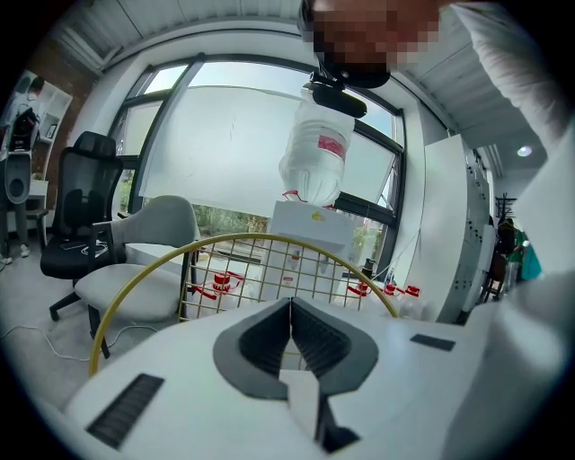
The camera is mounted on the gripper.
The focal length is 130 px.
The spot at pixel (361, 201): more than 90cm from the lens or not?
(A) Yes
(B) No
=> (A)
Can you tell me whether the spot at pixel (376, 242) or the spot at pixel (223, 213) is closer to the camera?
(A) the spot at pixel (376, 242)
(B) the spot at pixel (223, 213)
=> (B)
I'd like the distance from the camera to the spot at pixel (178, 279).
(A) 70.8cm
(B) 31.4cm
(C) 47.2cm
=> (C)
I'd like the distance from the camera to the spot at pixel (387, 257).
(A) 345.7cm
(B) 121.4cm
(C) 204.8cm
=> (B)
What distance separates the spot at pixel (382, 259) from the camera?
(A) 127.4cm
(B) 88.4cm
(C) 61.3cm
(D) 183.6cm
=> (A)
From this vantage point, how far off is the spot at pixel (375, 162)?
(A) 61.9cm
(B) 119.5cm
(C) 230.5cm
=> (B)
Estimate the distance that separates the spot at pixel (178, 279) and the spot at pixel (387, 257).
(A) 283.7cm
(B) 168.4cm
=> (B)
